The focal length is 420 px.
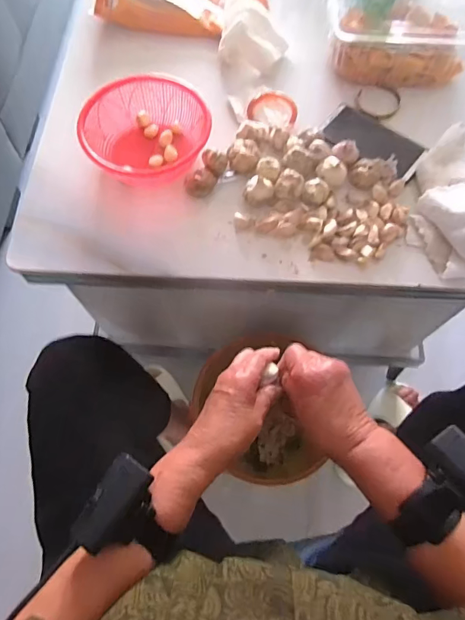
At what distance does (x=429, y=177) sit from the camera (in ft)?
1.850

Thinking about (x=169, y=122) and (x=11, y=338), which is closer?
(x=169, y=122)

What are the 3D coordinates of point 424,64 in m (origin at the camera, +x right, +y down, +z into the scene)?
(0.283, -0.362, 0.617)

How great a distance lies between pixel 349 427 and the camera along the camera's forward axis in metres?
0.375

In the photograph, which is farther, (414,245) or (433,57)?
(433,57)

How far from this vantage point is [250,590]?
287 millimetres

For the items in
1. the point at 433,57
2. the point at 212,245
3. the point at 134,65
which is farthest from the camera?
the point at 134,65

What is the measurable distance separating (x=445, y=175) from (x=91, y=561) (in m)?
0.589

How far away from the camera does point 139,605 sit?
0.282 meters

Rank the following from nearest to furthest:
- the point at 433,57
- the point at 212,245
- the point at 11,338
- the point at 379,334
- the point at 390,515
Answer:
the point at 390,515 → the point at 212,245 → the point at 433,57 → the point at 379,334 → the point at 11,338

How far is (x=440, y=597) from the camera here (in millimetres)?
321

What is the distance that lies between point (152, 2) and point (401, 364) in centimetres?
78.7

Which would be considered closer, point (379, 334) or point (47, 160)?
point (47, 160)

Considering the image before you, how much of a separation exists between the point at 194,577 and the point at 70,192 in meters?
0.494

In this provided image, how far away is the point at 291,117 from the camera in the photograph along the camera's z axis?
615mm

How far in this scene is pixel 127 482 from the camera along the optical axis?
0.331 meters

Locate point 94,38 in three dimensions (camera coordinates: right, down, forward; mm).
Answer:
(-230, -452, 699)

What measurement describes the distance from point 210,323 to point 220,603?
2.175 ft

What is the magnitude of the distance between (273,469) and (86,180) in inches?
26.19

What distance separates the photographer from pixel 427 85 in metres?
0.635

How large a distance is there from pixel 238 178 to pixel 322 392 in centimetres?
34.3

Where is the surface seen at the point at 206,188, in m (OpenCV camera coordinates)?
(-0.035, -0.165, 0.567)

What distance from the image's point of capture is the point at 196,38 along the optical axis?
2.295 ft
